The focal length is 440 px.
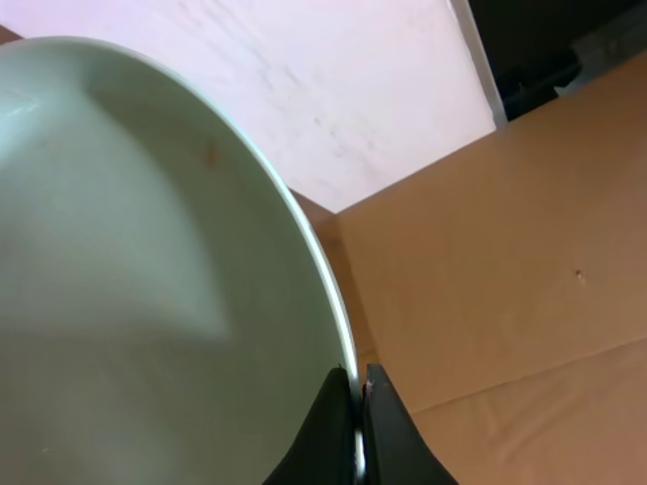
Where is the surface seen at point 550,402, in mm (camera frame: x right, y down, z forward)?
(345, 242, 644)

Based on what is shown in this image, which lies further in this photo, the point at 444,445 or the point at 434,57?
the point at 444,445

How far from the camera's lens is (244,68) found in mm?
519

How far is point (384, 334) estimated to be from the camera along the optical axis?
31.57 inches

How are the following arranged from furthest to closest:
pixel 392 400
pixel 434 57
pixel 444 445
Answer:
pixel 444 445, pixel 434 57, pixel 392 400

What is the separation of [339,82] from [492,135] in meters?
0.343

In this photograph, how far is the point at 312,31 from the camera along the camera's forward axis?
19.61 inches

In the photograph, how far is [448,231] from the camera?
2.557 ft

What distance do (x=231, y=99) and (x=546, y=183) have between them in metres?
0.516

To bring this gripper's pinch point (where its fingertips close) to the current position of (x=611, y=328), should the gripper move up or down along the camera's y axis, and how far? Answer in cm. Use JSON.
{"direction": "down", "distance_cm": 9.2}

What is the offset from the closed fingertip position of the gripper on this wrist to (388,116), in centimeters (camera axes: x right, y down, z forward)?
(9.7, -22.9, 57.4)

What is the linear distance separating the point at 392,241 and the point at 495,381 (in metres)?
0.303

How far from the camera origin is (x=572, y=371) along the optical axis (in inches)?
25.07

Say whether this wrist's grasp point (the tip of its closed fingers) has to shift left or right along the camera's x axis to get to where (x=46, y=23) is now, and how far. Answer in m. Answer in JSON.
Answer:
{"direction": "left", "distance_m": 0.259}

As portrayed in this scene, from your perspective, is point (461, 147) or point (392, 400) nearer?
point (392, 400)

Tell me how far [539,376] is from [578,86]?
1.582 ft

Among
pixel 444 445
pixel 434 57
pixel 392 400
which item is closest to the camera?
pixel 392 400

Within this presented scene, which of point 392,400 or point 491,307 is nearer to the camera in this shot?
point 392,400

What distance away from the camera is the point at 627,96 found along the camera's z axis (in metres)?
0.668

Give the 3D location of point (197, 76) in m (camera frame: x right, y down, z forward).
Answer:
(-0.145, -0.193, 0.511)

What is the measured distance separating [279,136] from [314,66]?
130 mm

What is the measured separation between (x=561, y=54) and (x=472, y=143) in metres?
0.209

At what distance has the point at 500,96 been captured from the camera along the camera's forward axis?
2.415 feet

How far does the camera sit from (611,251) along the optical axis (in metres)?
0.640

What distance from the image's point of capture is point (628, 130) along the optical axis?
65.8 cm

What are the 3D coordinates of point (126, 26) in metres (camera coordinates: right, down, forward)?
(-0.193, -0.212, 0.434)

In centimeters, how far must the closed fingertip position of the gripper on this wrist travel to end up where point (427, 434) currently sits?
71.6
